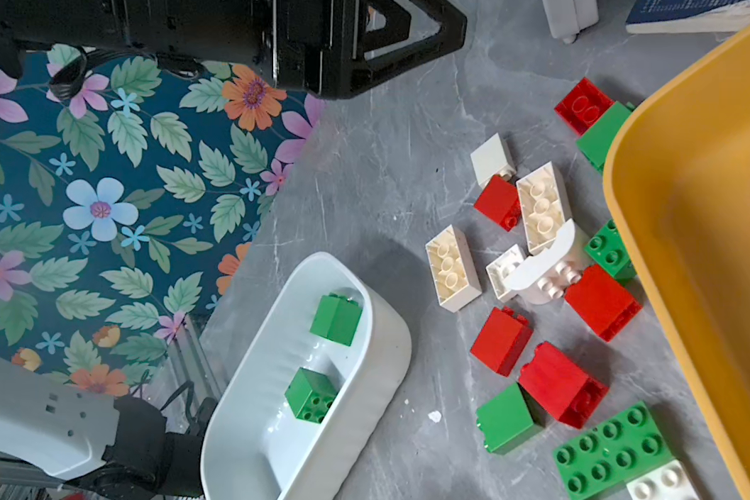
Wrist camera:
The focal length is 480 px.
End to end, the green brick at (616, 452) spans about 6 centimetres.
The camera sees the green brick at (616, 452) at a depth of 27 centimetres.
